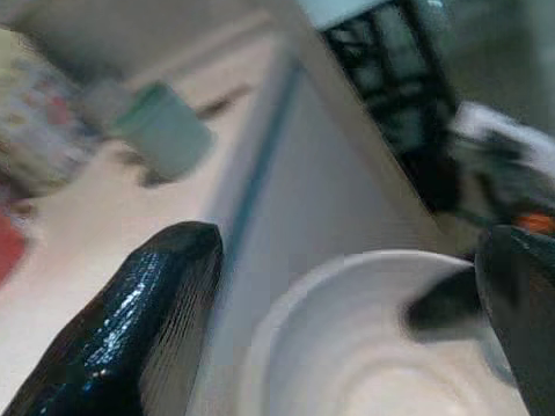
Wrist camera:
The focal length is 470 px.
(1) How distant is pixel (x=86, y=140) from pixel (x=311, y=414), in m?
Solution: 0.673
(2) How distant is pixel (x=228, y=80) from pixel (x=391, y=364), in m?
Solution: 0.496
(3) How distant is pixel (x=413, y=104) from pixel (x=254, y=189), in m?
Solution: 0.497
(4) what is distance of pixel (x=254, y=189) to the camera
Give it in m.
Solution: 0.573
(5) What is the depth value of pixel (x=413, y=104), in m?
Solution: 0.925
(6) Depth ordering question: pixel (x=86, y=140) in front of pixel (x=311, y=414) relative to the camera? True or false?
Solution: False
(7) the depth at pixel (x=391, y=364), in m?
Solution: 0.263
